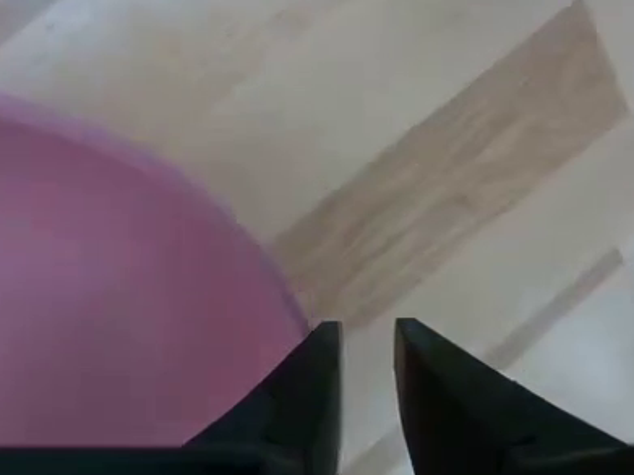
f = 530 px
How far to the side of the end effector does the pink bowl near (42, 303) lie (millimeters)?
Left by 86 mm
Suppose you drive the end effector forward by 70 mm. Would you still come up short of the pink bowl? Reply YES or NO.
NO
